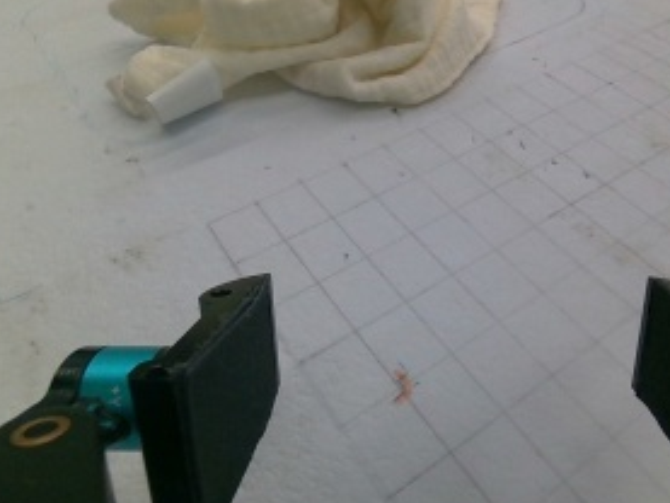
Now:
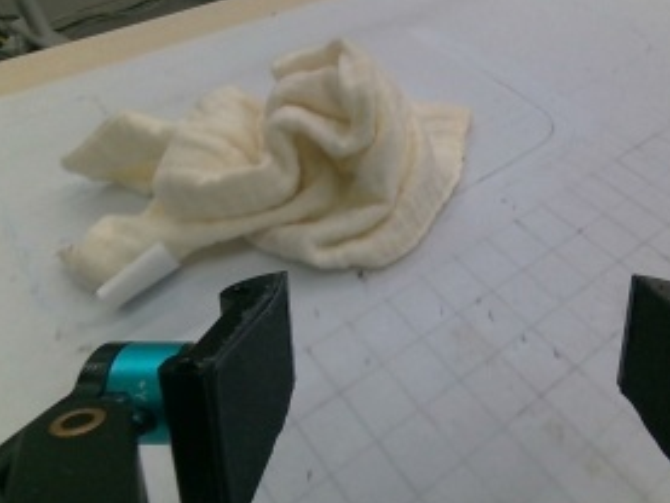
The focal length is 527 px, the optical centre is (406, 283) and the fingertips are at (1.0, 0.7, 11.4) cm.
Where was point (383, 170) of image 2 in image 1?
[419, 6]
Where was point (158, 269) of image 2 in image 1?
[203, 90]
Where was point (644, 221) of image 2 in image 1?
out of view
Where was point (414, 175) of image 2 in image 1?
[449, 19]
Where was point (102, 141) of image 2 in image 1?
out of view
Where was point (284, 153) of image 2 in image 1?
out of view
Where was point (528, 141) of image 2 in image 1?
[560, 15]
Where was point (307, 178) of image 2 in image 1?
[345, 20]
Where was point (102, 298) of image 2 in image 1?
[149, 111]
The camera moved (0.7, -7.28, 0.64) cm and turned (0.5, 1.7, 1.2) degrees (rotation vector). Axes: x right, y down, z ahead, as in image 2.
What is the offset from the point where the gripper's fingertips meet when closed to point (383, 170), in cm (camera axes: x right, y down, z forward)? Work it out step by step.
Same point in image 1: (419, 6)
Lens distortion: small
With the camera's turn undone = (419, 6) rotated by (-0.5, -1.7, -1.2) degrees = (398, 12)
Shift in y = 12 - 170 = -158 px
Pixels from centre = 12 - 283 = -271 px
Depth = (focal length · move down - pixels from centre · move ahead) / shift = (527 · (-7.28) - (-271) · 0.64) / (-158) = (-3836.56 - (-173.44)) / (-158) = -3663.12 / (-158) = 23.2 cm
Right of the camera = (x - centre x) · depth / focal length = (383 - 406) · 23.2 / 527 = -1.0 cm
Down from the camera = (y - centre y) · depth / focal length = (170 - 283) · 23.2 / 527 = -5.0 cm
Offset = (right, down, depth) - fingertips = (-1.0, -5.0, 23.2) - (1.0, 0.7, 11.4) = (-2.0, -5.7, 11.8) cm
Would closing now pinch that exact spot? no
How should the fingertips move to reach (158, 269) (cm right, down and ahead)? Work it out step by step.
Same point in image 1: (203, 90)
Lens distortion: small
With the camera's turn undone = (203, 90) rotated by (-0.5, -1.7, -1.2) degrees = (181, 97)
Shift in y = 97 - 269 = -172 px
Pixels from centre = 97 - 283 = -186 px
Depth = (focal length · move down - pixels from centre · move ahead) / shift = (527 · (-7.28) - (-186) · 0.64) / (-172) = (-3836.56 - (-119.04)) / (-172) = -3717.52 / (-172) = 21.6 cm
Right of the camera = (x - centre x) · depth / focal length = (158 - 406) · 21.6 / 527 = -10.2 cm
Down from the camera = (y - centre y) · depth / focal length = (269 - 283) · 21.6 / 527 = -0.6 cm
Offset = (right, down, depth) - fingertips = (-10.2, -0.6, 21.6) - (1.0, 0.7, 11.4) = (-11.2, -1.3, 10.2) cm
Would closing now pinch that exact spot? no
